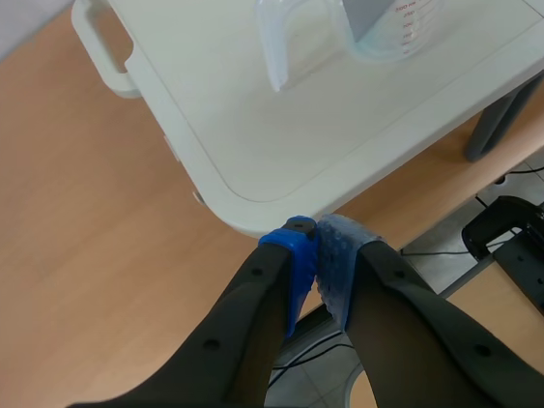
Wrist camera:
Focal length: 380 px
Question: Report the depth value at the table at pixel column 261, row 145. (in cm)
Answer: 29.0 centimeters.

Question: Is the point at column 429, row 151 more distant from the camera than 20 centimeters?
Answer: yes

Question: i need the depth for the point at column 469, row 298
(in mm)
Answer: The depth is 415 millimeters.

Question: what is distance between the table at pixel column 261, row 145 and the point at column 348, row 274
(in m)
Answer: That's roughly 0.194 meters.

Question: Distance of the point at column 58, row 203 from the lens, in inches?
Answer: 24.2 inches, roughly.

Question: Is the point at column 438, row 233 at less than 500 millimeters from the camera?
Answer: no

